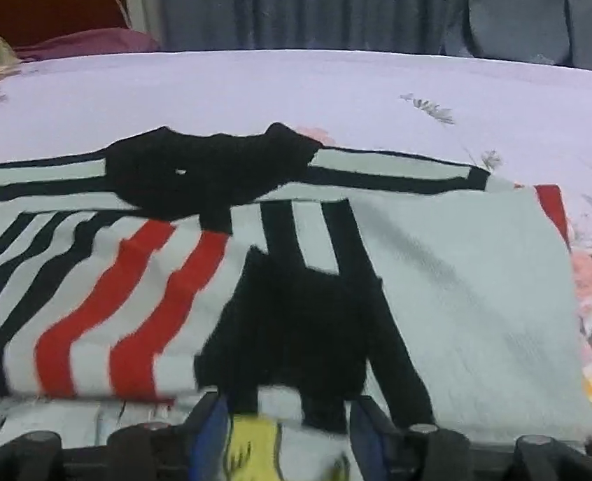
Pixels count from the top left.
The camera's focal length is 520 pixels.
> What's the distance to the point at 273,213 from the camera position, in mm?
310 mm.
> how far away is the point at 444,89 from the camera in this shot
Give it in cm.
47.4 cm.
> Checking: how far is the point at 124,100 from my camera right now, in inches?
18.8 in.
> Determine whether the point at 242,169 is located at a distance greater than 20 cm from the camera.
Yes.
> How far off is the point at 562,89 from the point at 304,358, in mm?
426 mm.
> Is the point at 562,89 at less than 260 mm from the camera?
No.
